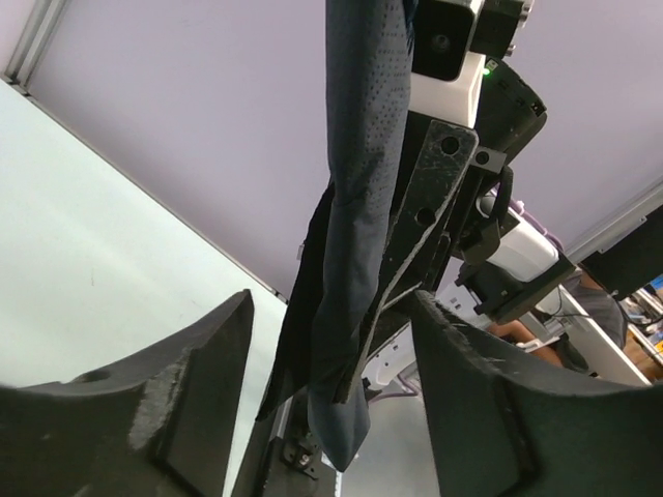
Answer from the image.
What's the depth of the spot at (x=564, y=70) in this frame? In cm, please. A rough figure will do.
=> 70 cm
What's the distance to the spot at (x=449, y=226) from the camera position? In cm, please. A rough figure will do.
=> 22 cm
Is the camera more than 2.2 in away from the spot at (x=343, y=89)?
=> Yep
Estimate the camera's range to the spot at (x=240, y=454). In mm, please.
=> 542 mm
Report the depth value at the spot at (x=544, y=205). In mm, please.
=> 811 mm
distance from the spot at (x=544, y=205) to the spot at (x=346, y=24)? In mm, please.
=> 833 mm
